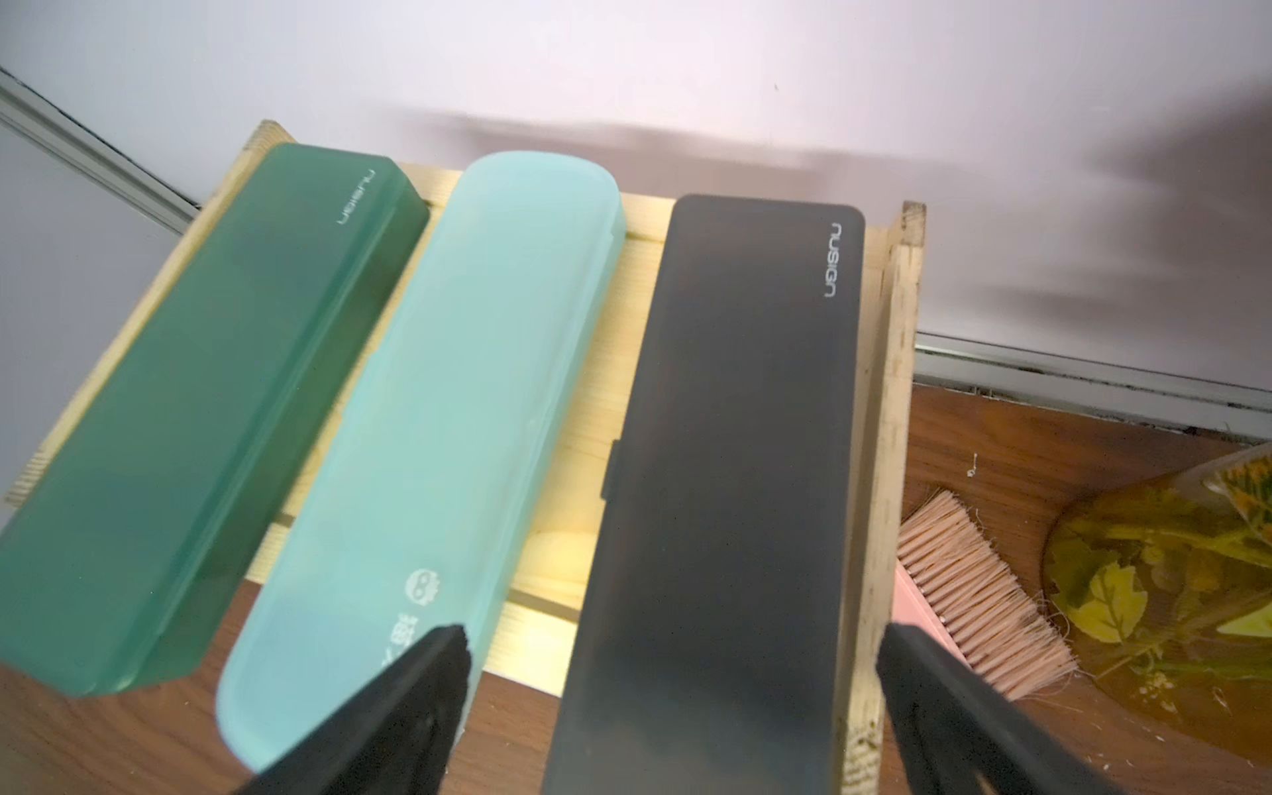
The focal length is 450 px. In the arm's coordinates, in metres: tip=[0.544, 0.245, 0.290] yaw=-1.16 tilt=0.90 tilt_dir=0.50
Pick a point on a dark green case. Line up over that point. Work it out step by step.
Dark green case: at (130, 539)
Going straight down, the gripper lands at: (661, 648)
Gap right in the picture ≈ -0.176 m
Gap up in the picture ≈ 0.027 m
Picture right, in the arm's axes = (cos(yaw), sin(yaw)) = (cos(-1.16), sin(-1.16)) = (0.399, -0.917)
Picture up, in the arm's axes = (-sin(yaw), cos(yaw)) = (0.917, 0.399)
Move = gap right × picture right + gap up × picture up = -0.176 × (0.399, -0.917) + 0.027 × (0.917, 0.399) = (-0.045, 0.172) m
Goal = tip + move = (0.544, 0.245) + (-0.045, 0.172) = (0.499, 0.417) m
Distance to move = √((-0.045)² + 0.172²) = 0.178 m
Lined up before the move (within 0.02 m)? 0.178 ≥ 0.02, so no
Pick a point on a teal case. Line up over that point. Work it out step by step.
Teal case: at (399, 556)
Going straight down, the gripper lands at: (661, 648)
Gap right in the picture ≈ -0.085 m
Gap up in the picture ≈ 0.023 m
Picture right, in the arm's axes = (cos(yaw), sin(yaw)) = (cos(-1.16), sin(-1.16)) = (0.399, -0.917)
Picture up, in the arm's axes = (-sin(yaw), cos(yaw)) = (0.917, 0.399)
Move = gap right × picture right + gap up × picture up = -0.085 × (0.399, -0.917) + 0.023 × (0.917, 0.399) = (-0.013, 0.087) m
Goal = tip + move = (0.544, 0.245) + (-0.013, 0.087) = (0.531, 0.332) m
Distance to move = √((-0.013)² + 0.087²) = 0.088 m
Lined up before the move (within 0.02 m)? 0.088 ≥ 0.02, so no
